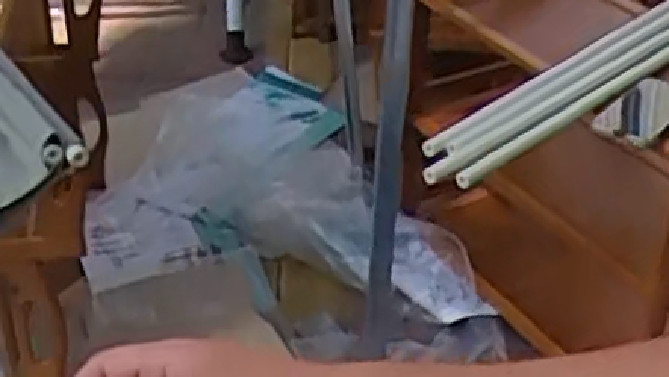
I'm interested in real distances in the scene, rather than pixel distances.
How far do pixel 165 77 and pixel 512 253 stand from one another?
1.07m

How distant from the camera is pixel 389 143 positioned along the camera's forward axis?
114.7cm

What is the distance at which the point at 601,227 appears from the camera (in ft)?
4.62

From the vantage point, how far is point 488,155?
1015mm

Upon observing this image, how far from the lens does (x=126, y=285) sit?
1505 mm

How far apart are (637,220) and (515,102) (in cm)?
45.3

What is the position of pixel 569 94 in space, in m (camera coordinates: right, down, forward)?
(0.267, -0.106, 1.104)

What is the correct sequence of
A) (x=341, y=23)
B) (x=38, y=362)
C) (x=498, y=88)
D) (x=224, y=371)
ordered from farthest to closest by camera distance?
(x=341, y=23) → (x=498, y=88) → (x=38, y=362) → (x=224, y=371)

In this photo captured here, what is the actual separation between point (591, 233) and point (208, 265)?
1.910 ft

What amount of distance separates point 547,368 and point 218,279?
3.407 feet

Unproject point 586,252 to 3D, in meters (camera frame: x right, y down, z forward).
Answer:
(0.364, 0.091, 1.416)

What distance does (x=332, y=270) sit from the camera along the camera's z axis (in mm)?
1459

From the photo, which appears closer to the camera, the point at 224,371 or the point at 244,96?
the point at 224,371

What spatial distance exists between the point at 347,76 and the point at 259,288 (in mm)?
515

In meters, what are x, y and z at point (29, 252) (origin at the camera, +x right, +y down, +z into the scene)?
(-0.352, 0.073, 1.134)

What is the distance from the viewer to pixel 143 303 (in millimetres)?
1490

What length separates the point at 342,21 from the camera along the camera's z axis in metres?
1.86

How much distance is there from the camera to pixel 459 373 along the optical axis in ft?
1.68

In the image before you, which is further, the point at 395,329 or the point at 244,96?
the point at 244,96

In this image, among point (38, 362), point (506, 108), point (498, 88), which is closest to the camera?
point (506, 108)

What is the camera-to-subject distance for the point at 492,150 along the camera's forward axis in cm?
102.4

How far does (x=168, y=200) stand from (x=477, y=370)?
121.9cm
